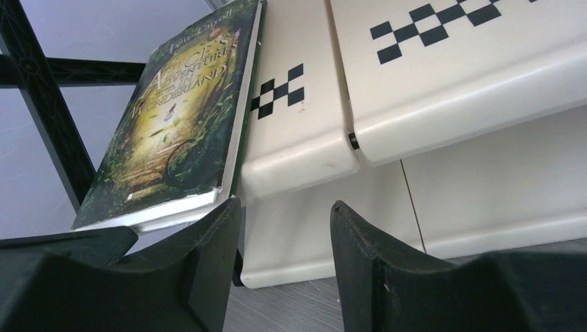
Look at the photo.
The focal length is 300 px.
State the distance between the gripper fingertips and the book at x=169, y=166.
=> about 9.0 centimeters
